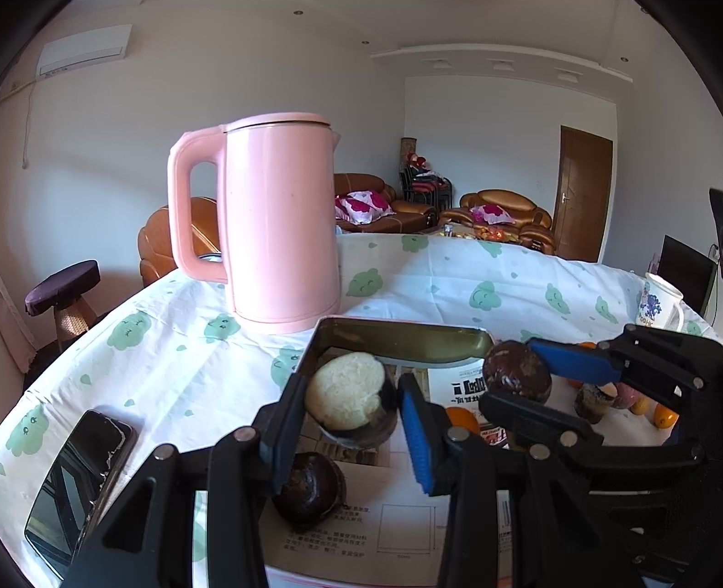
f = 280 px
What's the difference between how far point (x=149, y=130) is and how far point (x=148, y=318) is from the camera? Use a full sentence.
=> Compared with point (x=148, y=318), point (x=149, y=130) is farther from the lens by 1.15 metres.
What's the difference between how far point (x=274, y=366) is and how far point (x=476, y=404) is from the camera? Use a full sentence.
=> Compared with point (x=476, y=404), point (x=274, y=366) is farther from the lens by 0.05 metres.
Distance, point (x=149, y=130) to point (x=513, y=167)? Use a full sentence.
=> The vector from point (x=149, y=130) to point (x=513, y=167) has a length of 4.42 metres.
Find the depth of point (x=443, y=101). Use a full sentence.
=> From where the picture was taken, point (x=443, y=101) is about 3.61 metres away.
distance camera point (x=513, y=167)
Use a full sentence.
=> Judging by eye, point (x=513, y=167) is 3.42 metres from the camera.
